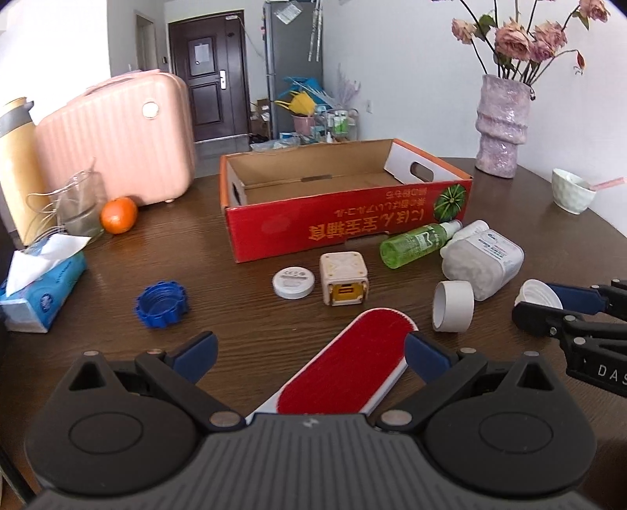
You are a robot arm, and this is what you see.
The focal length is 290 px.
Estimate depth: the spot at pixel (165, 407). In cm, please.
Depth: 5.8 cm.
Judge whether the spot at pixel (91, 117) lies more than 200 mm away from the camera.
Yes
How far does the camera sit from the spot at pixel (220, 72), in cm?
Somewhere near 363.8 cm.
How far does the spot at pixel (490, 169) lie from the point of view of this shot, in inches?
Around 23.0 in.
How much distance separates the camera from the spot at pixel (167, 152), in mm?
Approximately 422 mm.
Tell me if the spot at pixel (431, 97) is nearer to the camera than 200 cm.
Yes
